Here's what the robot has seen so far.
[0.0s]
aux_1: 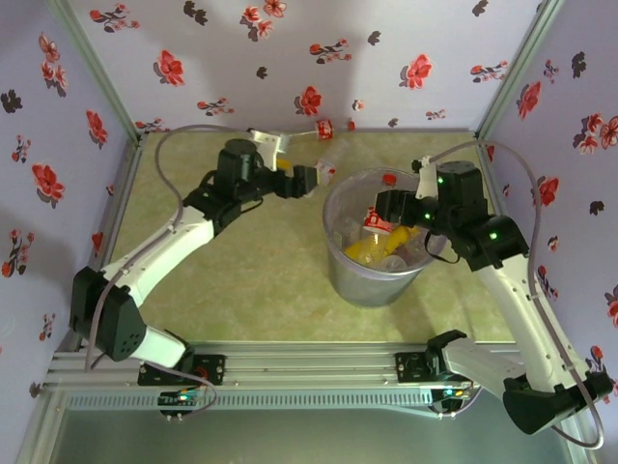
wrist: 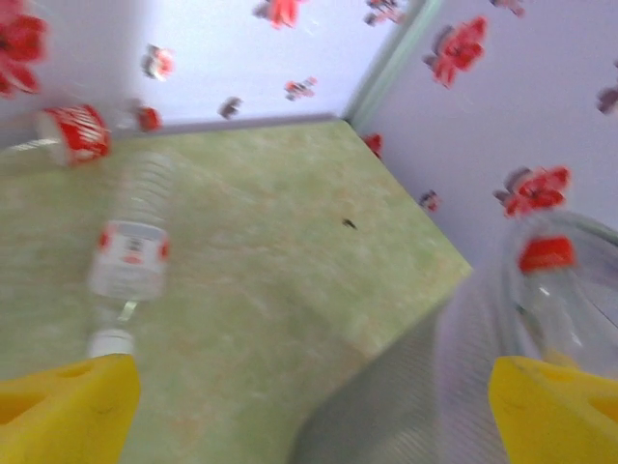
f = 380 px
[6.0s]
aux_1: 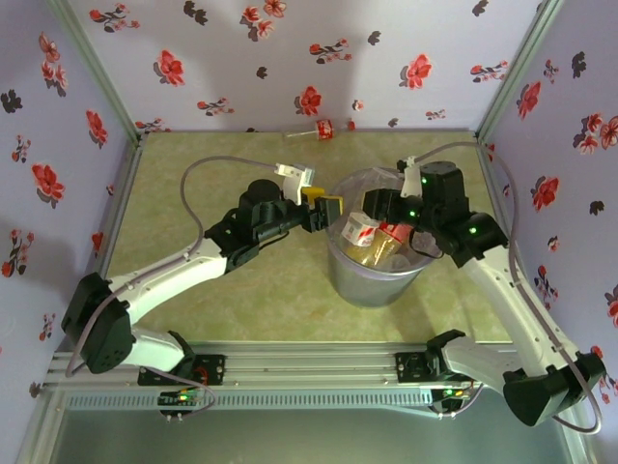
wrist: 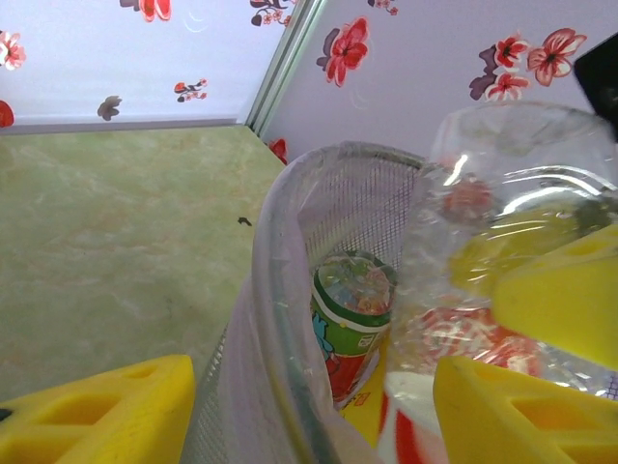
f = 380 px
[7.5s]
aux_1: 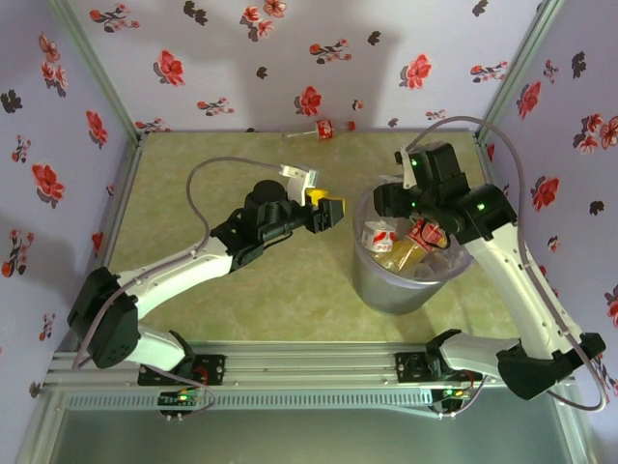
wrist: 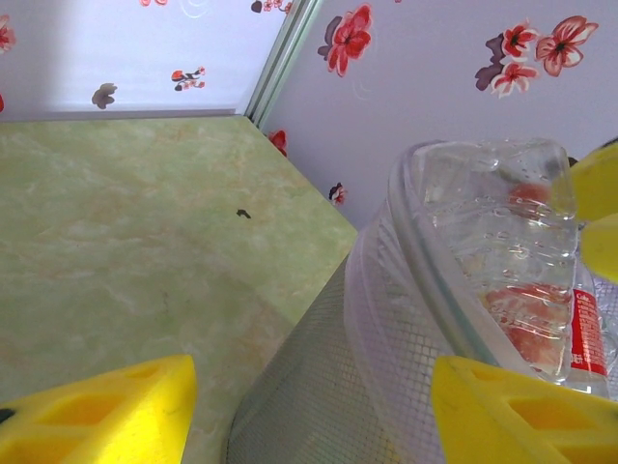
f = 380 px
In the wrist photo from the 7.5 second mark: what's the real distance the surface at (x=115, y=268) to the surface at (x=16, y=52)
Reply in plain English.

I'd say 280 mm.

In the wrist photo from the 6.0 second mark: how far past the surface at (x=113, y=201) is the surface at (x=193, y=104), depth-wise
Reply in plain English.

199 mm more distance.

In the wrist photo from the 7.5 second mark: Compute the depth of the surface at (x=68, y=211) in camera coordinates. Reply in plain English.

Close to 407 mm.

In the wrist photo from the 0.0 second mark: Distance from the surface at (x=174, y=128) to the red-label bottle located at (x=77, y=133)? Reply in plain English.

Roughly 167 mm in a straight line.

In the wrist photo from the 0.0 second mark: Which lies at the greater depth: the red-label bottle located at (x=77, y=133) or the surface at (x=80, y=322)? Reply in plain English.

That would be the red-label bottle located at (x=77, y=133).

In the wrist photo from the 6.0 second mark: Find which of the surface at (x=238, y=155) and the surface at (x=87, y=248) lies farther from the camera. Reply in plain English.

The surface at (x=238, y=155) is the farther one.

